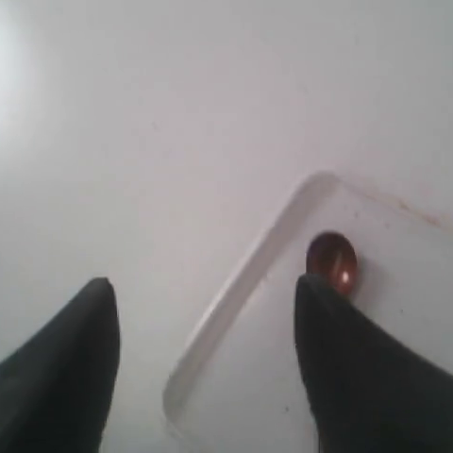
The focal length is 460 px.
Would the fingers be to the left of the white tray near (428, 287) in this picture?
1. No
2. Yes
2

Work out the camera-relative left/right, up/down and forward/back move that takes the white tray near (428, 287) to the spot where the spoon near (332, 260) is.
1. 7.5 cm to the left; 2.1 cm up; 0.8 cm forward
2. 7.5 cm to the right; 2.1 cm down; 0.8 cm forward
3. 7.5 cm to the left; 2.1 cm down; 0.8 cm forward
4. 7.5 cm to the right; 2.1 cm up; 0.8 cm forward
1

